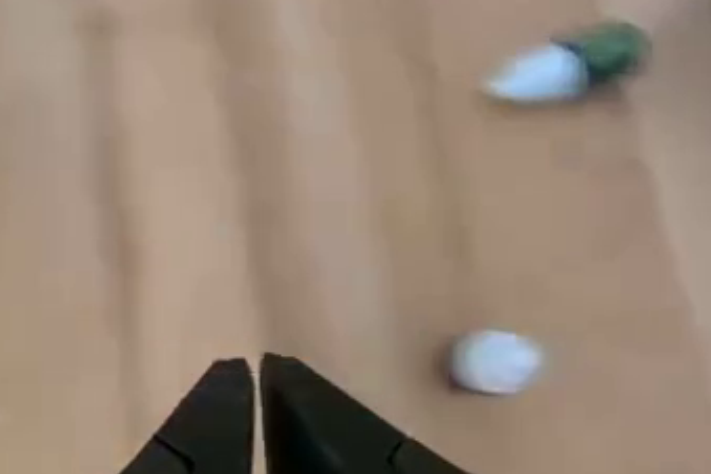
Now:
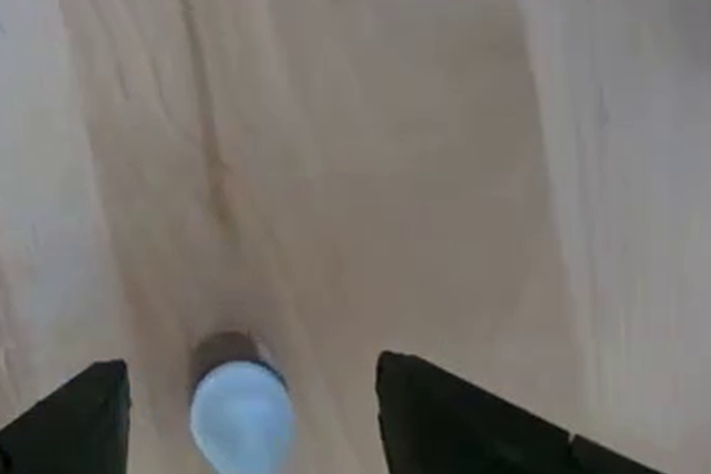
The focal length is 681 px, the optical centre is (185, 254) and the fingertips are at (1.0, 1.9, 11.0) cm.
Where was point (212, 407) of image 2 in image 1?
[472, 356]
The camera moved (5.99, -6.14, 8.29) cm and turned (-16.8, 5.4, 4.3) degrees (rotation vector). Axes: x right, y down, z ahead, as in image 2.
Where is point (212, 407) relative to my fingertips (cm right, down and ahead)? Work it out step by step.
Same point in image 1: (472, 356)
Lens distortion: small
With the camera's turn undone = (472, 356) rotated by (16.8, -5.4, -4.3) degrees = (399, 136)
Disparity in y = 136 - 407 = -271 px
Pixels from centre = 136 - 254 = -118 px
Depth = (focal length * move down - pixels from centre * move ahead) / disparity = (681 * (-6.14) - (-118) * 8.29) / (-271) = (-4181.34 - (-978.22)) / (-271) = -3203.12 / (-271) = 11.8 cm
Right of the camera = (x - centre x) * depth / focal length = (212 - 185) * 11.8 / 681 = 0.5 cm
Down from the camera = (y - centre y) * depth / focal length = (407 - 254) * 11.8 / 681 = 2.7 cm
Offset = (right, down, depth) - fingertips = (0.5, 2.7, 11.8) - (1.0, 1.9, 11.0) = (-0.5, 0.8, 0.8) cm
Would closing now pinch that exact spot? maybe
